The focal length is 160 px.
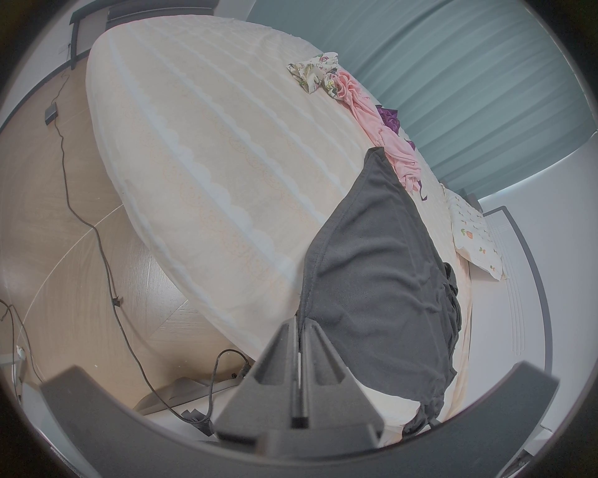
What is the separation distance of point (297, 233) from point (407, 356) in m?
0.256

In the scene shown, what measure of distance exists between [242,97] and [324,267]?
0.893ft

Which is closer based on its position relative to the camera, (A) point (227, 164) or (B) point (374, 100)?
(A) point (227, 164)

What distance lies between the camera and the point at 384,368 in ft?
0.522

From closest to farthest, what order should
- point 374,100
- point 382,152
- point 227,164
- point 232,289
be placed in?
point 232,289 → point 227,164 → point 382,152 → point 374,100

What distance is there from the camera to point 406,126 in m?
1.086

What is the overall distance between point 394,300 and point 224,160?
0.279m

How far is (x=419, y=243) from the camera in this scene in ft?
1.031

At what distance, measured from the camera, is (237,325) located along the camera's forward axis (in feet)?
0.401

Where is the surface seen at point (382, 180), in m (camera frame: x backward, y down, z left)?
(-0.298, -0.122, -0.173)

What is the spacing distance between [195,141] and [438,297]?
1.718 feet

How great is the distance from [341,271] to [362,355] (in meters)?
0.102

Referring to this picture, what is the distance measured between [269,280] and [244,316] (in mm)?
38

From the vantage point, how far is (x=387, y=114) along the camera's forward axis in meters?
0.420

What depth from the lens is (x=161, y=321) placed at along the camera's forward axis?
35.1 centimetres

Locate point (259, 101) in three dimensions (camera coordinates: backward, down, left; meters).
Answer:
(-0.205, -0.219, 0.061)

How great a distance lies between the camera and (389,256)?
0.224 m

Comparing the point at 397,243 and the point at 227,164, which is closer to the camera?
the point at 227,164

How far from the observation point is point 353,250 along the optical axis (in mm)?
184

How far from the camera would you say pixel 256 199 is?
0.503ft

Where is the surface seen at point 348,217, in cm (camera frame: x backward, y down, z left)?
(-20.4, -2.9, -6.6)

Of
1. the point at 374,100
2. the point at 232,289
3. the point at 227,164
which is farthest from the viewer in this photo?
the point at 374,100

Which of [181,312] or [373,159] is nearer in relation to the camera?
[373,159]
